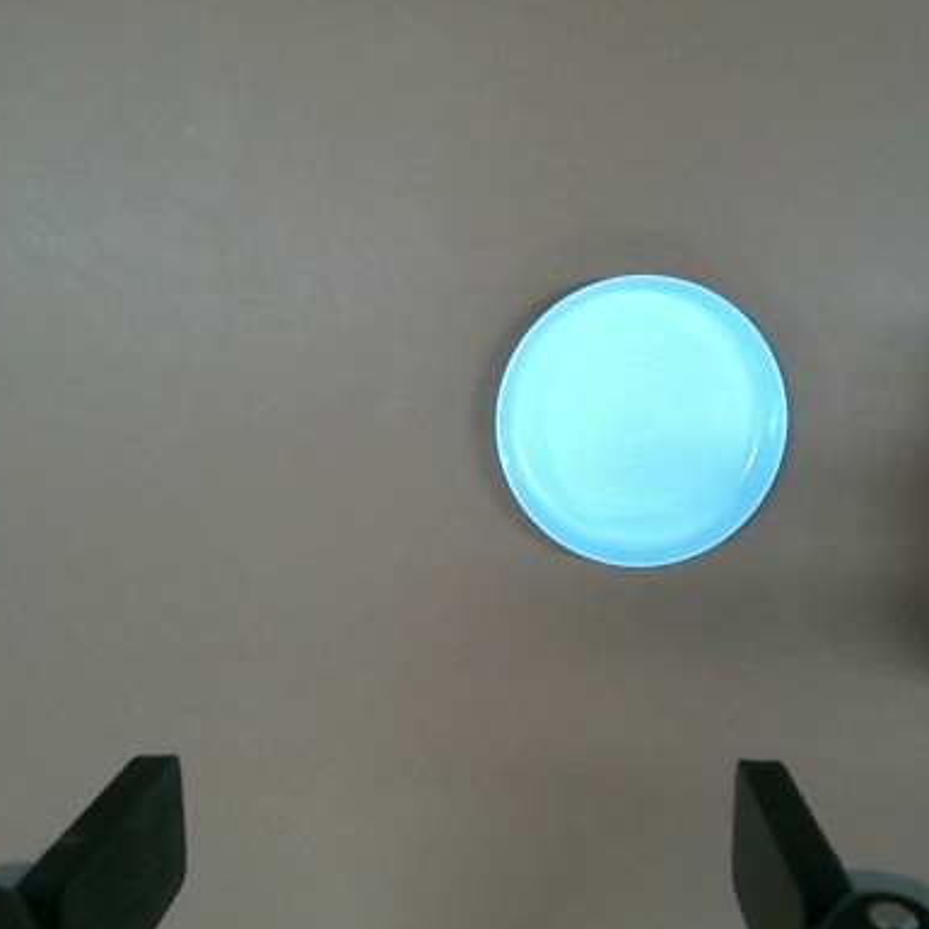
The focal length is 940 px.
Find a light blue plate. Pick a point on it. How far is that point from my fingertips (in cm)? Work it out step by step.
Where the fingertips would meet: at (458, 812), depth ≈ 16.4 cm
Light blue plate: at (640, 394), depth ≈ 60.8 cm
Ahead = object depth − fingertip depth = 60.8 − 16.4 = 44.4 cm
Right of the fingertips ≈ 9.1 cm
Down from the fingertips ≈ -10.4 cm
Total distance = √(ahead² + right² + down²) = √(44.4² + 9.1² + (-10.4)²) = 46.5 cm
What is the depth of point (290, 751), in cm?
63.3
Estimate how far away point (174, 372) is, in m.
0.600
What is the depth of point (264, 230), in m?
0.592
